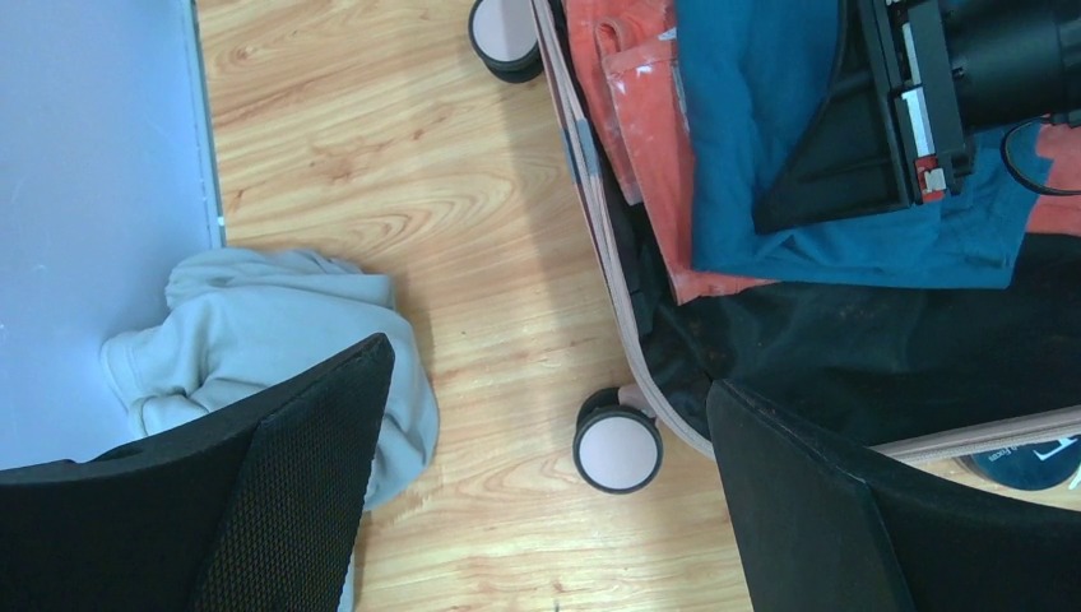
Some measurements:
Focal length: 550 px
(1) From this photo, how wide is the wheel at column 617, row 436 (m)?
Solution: 0.058 m
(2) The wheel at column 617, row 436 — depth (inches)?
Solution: 13.0 in
